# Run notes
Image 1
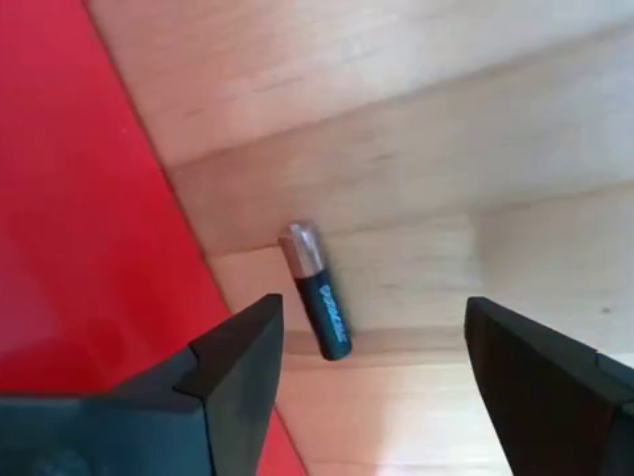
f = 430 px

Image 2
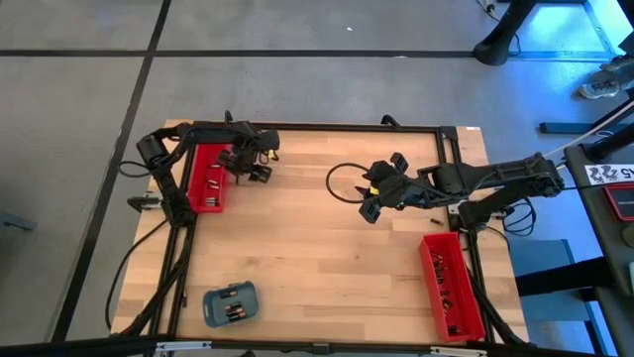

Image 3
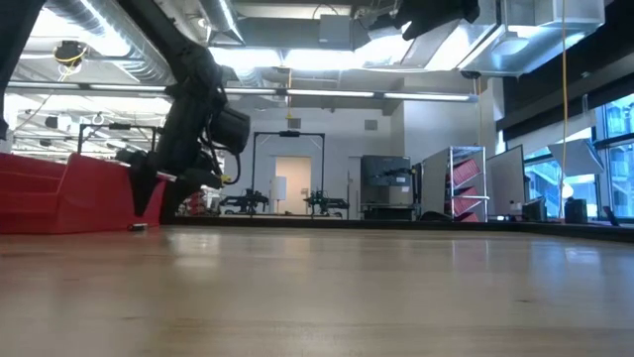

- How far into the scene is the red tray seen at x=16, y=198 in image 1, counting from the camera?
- roughly 8.5 cm
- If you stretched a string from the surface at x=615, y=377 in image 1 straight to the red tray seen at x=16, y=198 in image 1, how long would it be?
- roughly 11.1 cm
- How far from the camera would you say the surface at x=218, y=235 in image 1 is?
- roughly 13.0 cm
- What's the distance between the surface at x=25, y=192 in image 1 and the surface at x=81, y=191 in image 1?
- roughly 1.3 cm
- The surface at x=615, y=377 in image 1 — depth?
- roughly 6.3 cm
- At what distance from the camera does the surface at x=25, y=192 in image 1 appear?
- roughly 8.7 cm
